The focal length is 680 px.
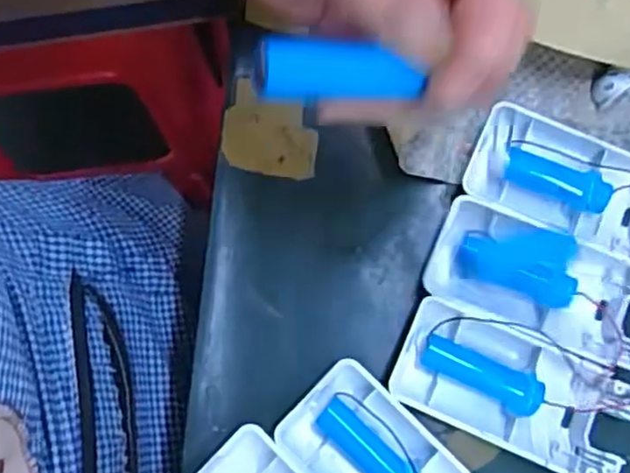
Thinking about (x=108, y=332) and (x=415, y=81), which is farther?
(x=108, y=332)

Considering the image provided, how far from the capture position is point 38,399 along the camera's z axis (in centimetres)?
29.5

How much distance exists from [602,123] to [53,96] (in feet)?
1.871

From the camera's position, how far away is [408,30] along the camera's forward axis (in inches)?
7.11

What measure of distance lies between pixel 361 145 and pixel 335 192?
0.95 inches

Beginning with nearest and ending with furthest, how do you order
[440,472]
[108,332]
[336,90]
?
[336,90]
[440,472]
[108,332]

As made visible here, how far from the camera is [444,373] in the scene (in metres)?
0.274

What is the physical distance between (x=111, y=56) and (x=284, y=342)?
45.4 centimetres

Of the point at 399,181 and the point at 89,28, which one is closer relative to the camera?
the point at 399,181

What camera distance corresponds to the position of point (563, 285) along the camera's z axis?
277 millimetres

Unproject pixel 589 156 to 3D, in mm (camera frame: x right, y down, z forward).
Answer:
(117, -34, 288)

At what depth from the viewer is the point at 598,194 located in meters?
0.285

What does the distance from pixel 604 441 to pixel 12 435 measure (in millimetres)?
224

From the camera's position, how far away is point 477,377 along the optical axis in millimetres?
271

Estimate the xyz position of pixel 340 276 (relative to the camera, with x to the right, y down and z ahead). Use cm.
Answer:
(1.1, 1.7, 29.0)

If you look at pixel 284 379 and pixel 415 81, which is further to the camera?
pixel 284 379

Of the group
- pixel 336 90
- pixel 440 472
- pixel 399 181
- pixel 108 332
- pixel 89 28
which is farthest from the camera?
pixel 89 28

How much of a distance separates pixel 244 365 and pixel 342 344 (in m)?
0.042

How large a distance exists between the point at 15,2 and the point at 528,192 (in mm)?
430

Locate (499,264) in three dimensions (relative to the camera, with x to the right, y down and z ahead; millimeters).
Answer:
(76, 11, 281)

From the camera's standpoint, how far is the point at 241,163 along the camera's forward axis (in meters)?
0.299

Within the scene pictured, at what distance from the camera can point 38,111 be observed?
70.3 centimetres

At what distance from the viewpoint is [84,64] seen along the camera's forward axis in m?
0.644
